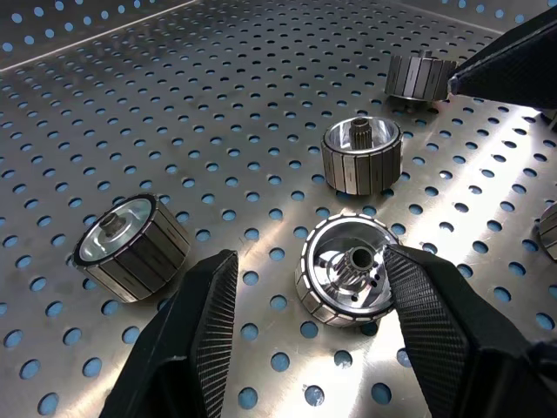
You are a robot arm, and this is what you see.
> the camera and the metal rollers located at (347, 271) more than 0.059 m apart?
yes
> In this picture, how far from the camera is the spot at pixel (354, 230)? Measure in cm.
I'd say 13.9 cm.
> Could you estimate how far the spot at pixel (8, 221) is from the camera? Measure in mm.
Its depth is about 176 mm.
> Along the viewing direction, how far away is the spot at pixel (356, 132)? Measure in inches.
Roughly 6.3 in from the viewpoint.
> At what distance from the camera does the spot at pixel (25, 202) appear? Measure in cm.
Close to 18.5 cm.
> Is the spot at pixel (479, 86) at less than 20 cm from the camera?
yes
